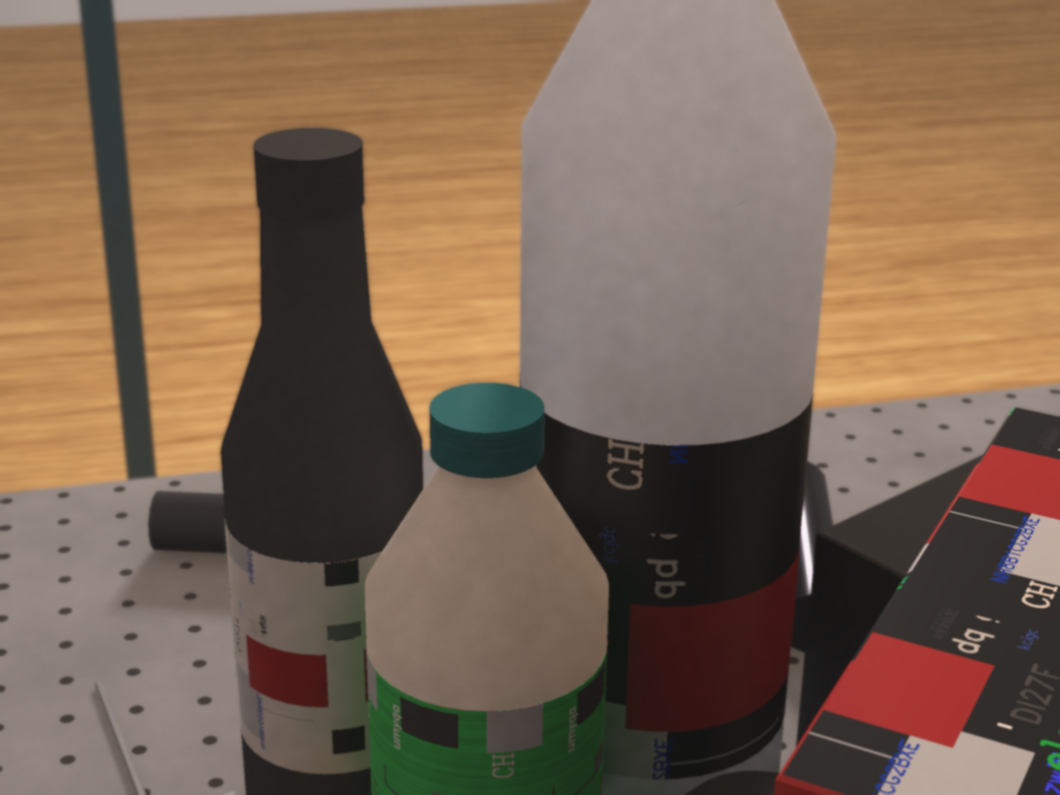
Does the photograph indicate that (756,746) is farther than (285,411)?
Yes

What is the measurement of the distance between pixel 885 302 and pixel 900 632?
9.183 feet

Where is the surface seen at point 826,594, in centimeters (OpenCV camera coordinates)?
(9.9, 6.5, 58.0)

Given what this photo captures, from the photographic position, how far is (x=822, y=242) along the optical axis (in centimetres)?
48.7

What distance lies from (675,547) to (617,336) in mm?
67

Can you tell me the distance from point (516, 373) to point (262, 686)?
2.25 m

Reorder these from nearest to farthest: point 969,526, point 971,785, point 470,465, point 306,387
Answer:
point 971,785
point 969,526
point 470,465
point 306,387

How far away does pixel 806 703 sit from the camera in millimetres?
603

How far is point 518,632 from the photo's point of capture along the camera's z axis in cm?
44.8

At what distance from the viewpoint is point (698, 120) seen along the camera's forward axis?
0.45m

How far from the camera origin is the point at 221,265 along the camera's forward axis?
3177 mm

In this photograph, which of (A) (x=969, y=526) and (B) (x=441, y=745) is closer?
(A) (x=969, y=526)

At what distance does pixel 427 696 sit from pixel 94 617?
272 millimetres

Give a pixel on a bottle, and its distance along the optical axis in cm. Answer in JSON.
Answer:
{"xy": [311, 473], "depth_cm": 49.2}

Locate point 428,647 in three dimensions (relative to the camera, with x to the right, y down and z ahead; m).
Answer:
(-0.026, 0.064, 0.449)

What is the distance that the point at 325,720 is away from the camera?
1.726 ft

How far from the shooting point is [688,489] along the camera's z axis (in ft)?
1.61

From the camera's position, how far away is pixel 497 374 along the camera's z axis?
9.072ft
